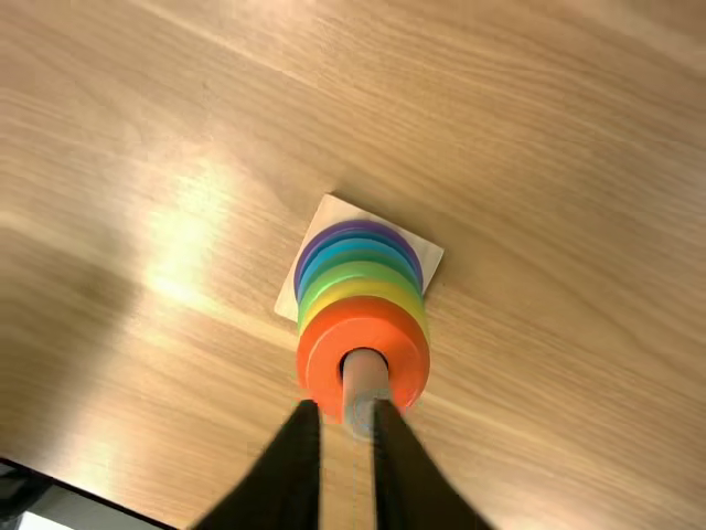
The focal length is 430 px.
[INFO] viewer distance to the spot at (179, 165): 0.279m
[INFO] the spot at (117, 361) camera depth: 0.306m
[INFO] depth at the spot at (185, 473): 0.323m
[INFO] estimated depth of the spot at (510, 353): 0.303m
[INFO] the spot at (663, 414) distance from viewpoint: 0.311m
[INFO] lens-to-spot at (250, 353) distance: 0.304m
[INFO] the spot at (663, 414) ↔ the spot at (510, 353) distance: 0.126m
